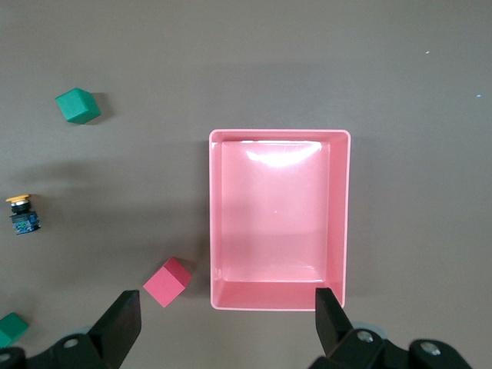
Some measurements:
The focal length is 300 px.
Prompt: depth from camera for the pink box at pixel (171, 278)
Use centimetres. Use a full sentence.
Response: The pink box at pixel (171, 278) sits 57.2 centimetres from the camera.

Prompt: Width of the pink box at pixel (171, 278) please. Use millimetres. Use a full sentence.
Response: For the pink box at pixel (171, 278), the width is 80 millimetres.

